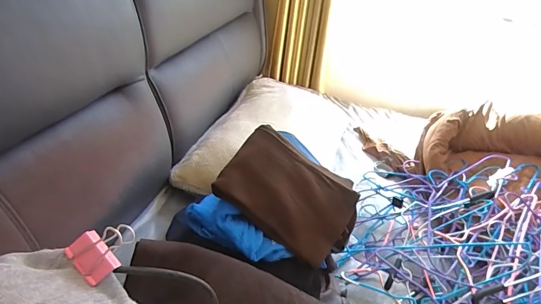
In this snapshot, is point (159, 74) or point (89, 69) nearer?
point (89, 69)

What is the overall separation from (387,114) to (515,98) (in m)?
0.77

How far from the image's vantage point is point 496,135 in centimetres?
98.6

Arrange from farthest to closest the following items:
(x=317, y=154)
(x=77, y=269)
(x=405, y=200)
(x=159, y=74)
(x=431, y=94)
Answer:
(x=431, y=94)
(x=317, y=154)
(x=405, y=200)
(x=159, y=74)
(x=77, y=269)

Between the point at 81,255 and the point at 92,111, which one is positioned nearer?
the point at 81,255

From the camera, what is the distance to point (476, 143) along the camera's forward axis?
1.01m

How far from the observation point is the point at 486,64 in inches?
69.78

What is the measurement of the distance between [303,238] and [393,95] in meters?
1.77

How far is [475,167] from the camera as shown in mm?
939

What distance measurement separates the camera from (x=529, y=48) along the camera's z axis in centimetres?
162.8

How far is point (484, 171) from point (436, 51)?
1130mm

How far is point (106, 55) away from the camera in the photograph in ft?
2.23

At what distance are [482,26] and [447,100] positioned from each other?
1.545ft

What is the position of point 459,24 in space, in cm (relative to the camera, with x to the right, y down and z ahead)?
(96.1, -64.8, 175.5)

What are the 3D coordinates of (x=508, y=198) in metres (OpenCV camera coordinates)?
(0.585, 0.114, 0.850)

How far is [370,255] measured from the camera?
0.84m

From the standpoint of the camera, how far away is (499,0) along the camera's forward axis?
1608 mm

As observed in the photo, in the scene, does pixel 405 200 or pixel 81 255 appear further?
pixel 405 200

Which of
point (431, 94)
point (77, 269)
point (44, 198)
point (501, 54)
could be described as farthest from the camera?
point (431, 94)

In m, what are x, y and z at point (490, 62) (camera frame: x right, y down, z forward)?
(1.121, -0.458, 1.762)

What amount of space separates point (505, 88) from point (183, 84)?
5.464 ft

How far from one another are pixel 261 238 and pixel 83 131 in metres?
0.38

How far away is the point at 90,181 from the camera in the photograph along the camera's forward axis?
61.3 cm
